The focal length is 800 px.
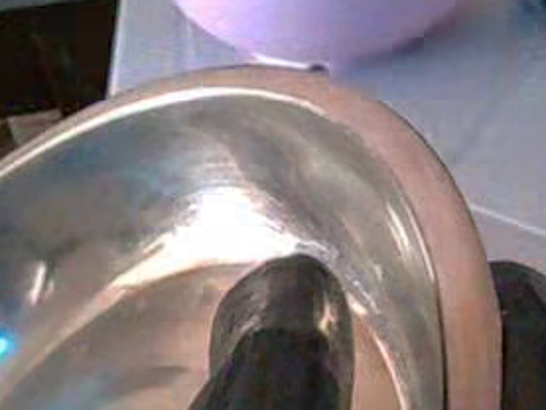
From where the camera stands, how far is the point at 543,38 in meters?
0.276

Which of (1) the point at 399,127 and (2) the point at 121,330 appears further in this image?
(2) the point at 121,330

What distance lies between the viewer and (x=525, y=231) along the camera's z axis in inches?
7.42

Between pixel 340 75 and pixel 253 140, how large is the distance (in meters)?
0.146

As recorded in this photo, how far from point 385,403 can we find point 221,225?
0.180ft

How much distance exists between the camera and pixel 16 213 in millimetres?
167

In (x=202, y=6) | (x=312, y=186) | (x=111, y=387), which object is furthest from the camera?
(x=202, y=6)

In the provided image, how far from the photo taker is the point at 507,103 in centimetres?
24.3

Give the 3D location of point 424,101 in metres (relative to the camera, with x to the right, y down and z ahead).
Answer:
(0.048, -0.032, 0.251)

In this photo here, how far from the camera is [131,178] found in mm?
159

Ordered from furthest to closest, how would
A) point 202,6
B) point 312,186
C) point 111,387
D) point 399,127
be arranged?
point 202,6, point 111,387, point 312,186, point 399,127

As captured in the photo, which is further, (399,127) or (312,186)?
(312,186)

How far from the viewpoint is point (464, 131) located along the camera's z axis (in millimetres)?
232

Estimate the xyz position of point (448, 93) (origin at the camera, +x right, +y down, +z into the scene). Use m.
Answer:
(0.056, -0.035, 0.253)

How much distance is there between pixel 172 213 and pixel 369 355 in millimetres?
56

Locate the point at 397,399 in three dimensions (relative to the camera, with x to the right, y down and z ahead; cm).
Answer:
(1.8, 2.8, 11.5)

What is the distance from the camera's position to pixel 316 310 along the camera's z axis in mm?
83

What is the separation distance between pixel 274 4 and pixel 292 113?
138mm

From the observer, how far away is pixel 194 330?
0.160 metres

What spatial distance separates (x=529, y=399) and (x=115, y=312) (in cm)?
11.7

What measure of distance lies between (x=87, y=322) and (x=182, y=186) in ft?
0.129

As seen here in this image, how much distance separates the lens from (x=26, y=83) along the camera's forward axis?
1.643 feet
